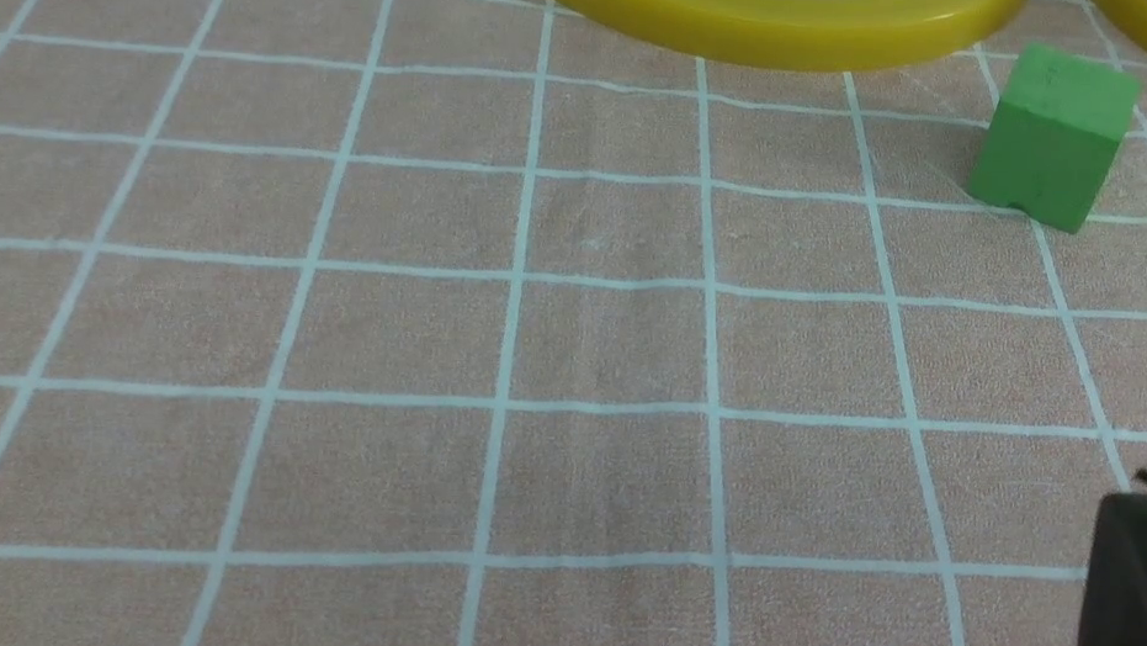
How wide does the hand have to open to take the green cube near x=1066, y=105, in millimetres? 34 millimetres
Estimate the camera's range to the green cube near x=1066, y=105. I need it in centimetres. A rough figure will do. 31 centimetres
